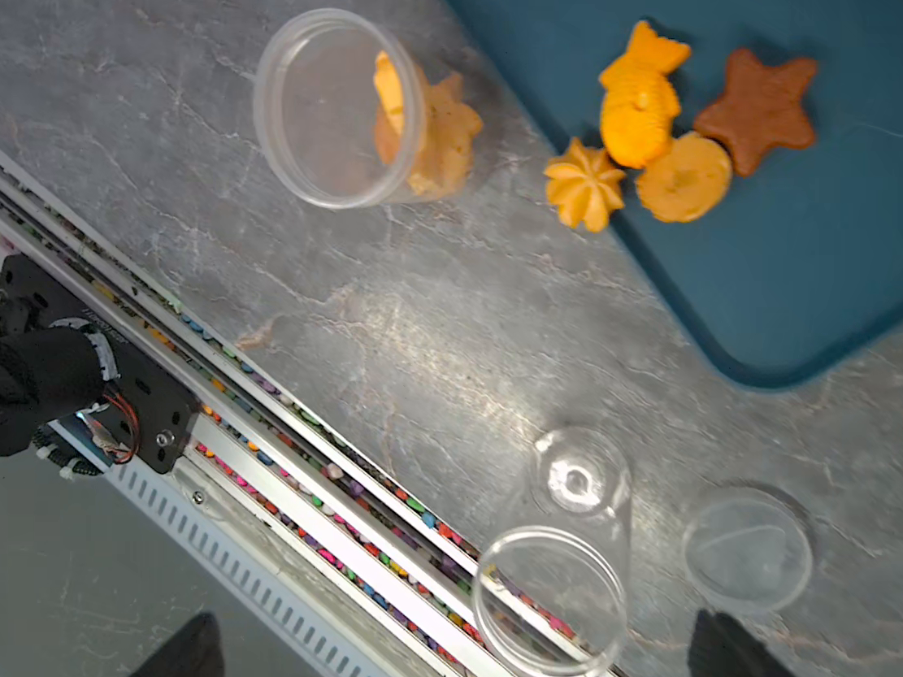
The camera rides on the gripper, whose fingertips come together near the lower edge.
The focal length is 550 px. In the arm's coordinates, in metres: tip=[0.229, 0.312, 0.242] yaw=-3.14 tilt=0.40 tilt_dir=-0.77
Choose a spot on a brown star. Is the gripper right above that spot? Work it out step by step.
Brown star: pixel (756, 117)
Going straight down, the gripper lands at: (577, 358)
Offset right in the image ≈ 0.076 m
Offset up in the image ≈ 0.115 m
Image right, in the arm's axes = (cos(yaw), sin(yaw)) = (cos(-3.14), sin(-3.14)) = (-1.000, -0.002)
Image up, in the arm's axes = (-sin(yaw), cos(yaw)) = (0.002, -1.000)
Move = offset right * image right + offset up * image up = 0.076 * (-1.000, -0.002) + 0.115 * (0.002, -1.000) = (-0.076, -0.115) m
Target = tip + move = (0.229, 0.312) + (-0.076, -0.115) = (0.153, 0.197) m
Length of the move = sqrt((-0.076)^2 + (-0.115)^2) = 0.138 m
Lined up (within 0.02 m)? 0.138 >= 0.02, so no
